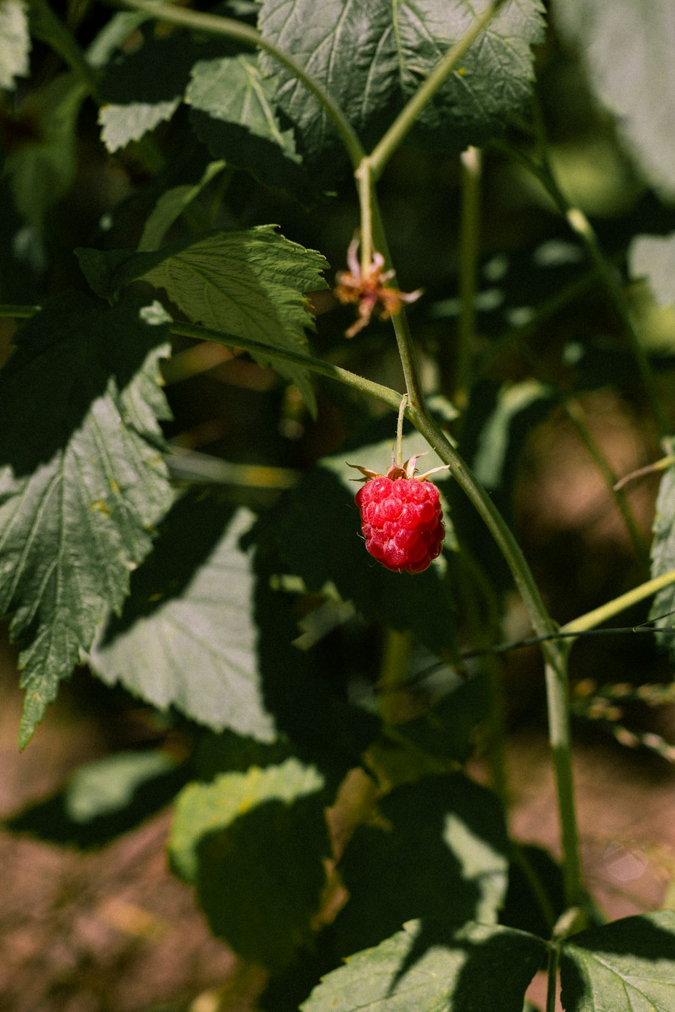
What would you say the width of the dried flower is, in inches? Answer in JSON.
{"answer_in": 0.6}
Range to the dried flower, in inches? Answer in JSON.
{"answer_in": 9.1}
width of the red raspberry, in inches? Answer in JSON.
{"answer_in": 0.6}
